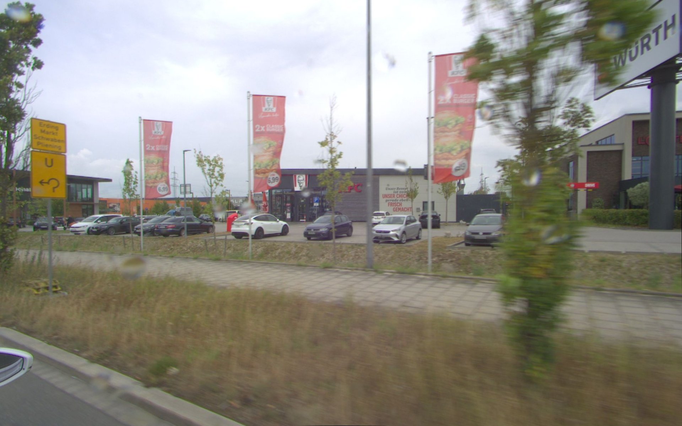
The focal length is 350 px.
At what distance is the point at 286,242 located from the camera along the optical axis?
20.3m

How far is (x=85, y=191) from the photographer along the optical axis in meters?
7.45

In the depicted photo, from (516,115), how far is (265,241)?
1929cm

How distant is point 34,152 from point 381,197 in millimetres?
35693

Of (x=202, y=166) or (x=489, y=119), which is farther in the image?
(x=202, y=166)

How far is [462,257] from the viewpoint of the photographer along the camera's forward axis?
14.3 m

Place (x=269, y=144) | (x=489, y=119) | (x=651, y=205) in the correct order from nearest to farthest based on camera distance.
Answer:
(x=489, y=119), (x=269, y=144), (x=651, y=205)

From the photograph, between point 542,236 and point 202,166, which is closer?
point 542,236

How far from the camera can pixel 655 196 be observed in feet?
72.0

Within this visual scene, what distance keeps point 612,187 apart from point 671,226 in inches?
492

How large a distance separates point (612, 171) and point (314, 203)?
2992 centimetres

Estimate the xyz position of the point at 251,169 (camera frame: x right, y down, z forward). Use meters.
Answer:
(-3.78, -2.01, 14.68)

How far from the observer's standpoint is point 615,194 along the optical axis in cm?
3673

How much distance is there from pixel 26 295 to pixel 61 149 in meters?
2.85

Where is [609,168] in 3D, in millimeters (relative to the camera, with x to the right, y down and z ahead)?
(24984, -4607, 32577)

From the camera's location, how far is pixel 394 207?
40.5m

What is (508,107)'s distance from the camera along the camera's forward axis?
251cm

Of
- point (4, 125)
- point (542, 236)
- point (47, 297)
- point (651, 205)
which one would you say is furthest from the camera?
point (651, 205)

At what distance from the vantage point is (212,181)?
17.3 metres

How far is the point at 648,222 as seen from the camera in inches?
970

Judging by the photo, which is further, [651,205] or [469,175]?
[651,205]

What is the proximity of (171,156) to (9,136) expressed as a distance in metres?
11.1

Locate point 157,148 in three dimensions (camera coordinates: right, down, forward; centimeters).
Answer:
(-972, -363, 1847)
